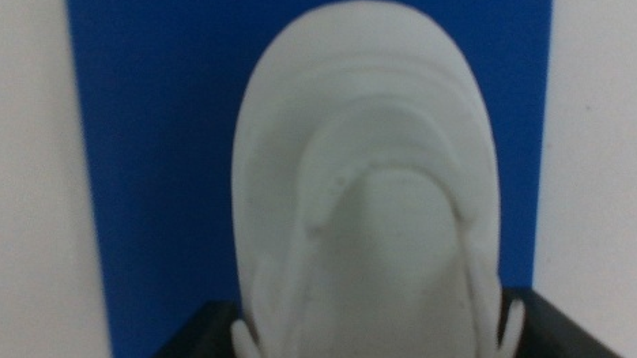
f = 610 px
Can you tell how far the surface at (428, 150) is from the camera, in meters? A rough figure will do.
0.12
Depth reading at the surface at (85, 26), in meters? A rough figure will do.
0.15
If I'm looking through this camera, how far away is the shoe near (368, 151), in meters? A rough figure will do.
0.10
Say the depth of the surface at (213, 297). [meters] A rough figure will do.
0.17
Give the depth of the surface at (321, 23) relative to the camera. [meters] A rough figure will do.
0.14
Could you work out the distance between the surface at (492, 60) and the shoe near (368, 151), in meters? A rough figure will do.
0.06
